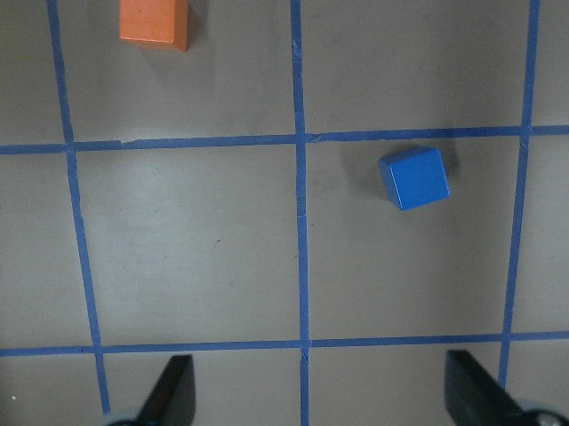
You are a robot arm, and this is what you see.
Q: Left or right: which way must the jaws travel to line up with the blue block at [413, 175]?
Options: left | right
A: right
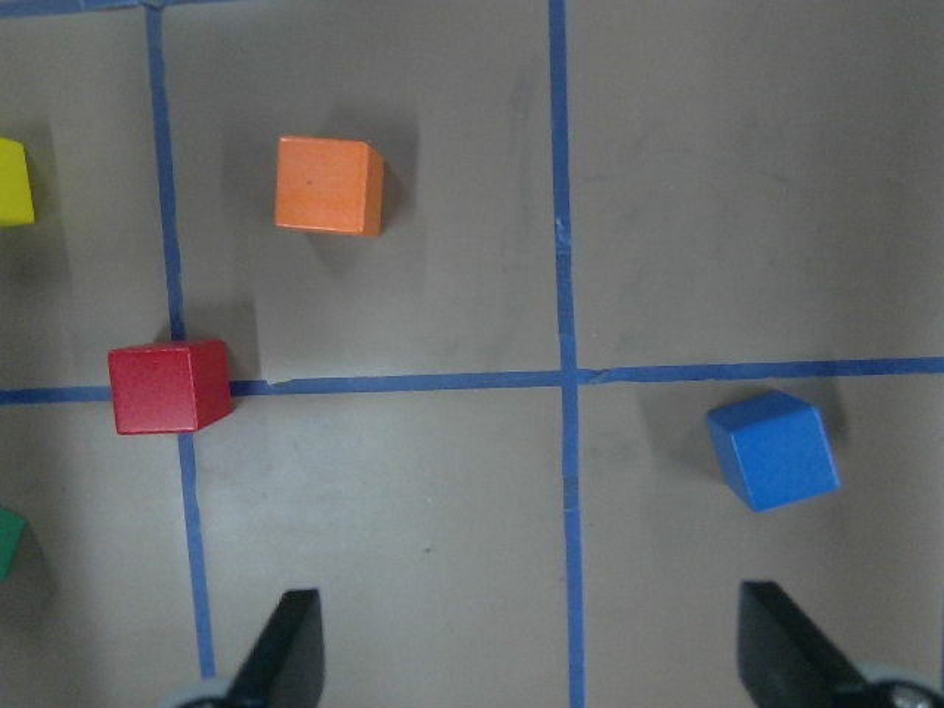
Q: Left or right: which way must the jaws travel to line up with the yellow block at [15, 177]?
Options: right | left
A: left
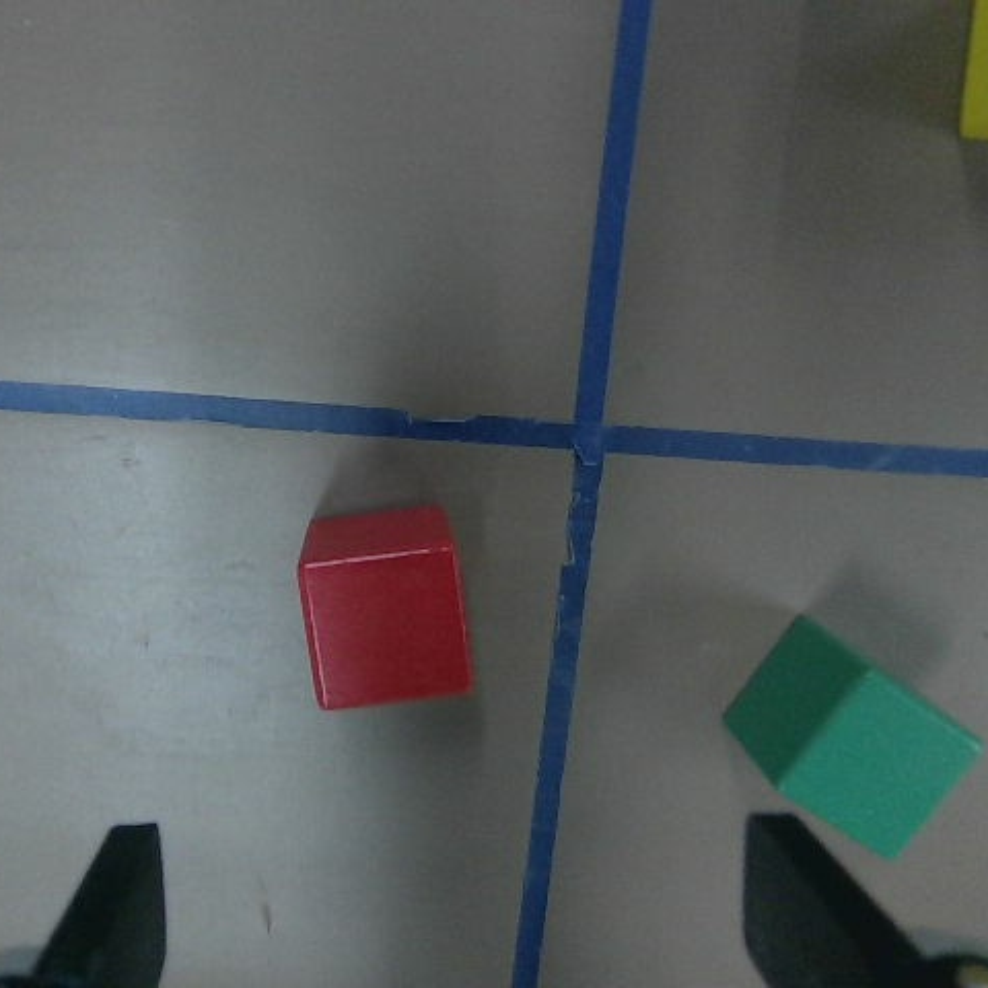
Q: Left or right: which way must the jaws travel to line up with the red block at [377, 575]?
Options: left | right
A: left
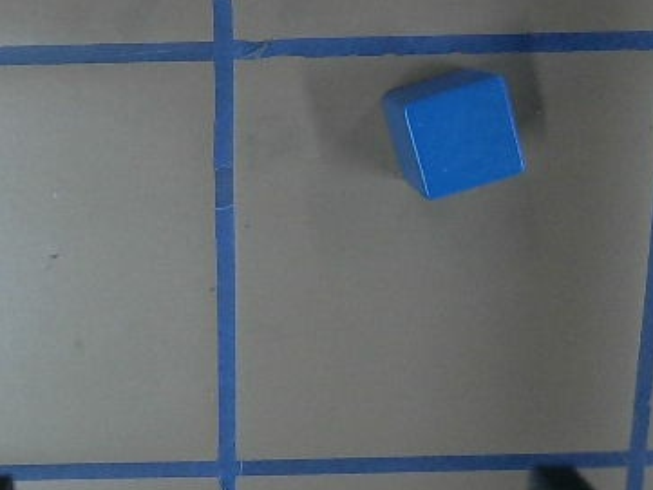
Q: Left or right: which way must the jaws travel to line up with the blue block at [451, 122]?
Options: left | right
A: right
